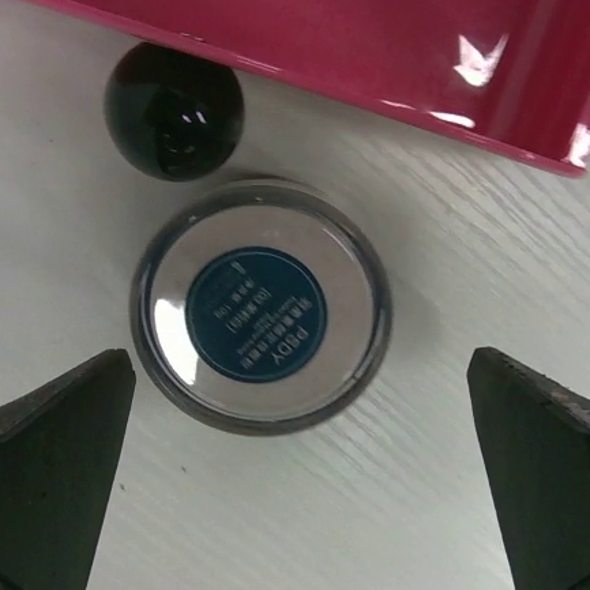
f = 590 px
Which border of the image, right or left, is nearer to the black drawer knob at (173, 112)?
A. left B. right
A. left
In the horizontal range covered by the round silver compact at (262, 307) and the black drawer knob at (173, 112), is the round silver compact at (262, 307) at the left or right end?
A. left B. right
B. right
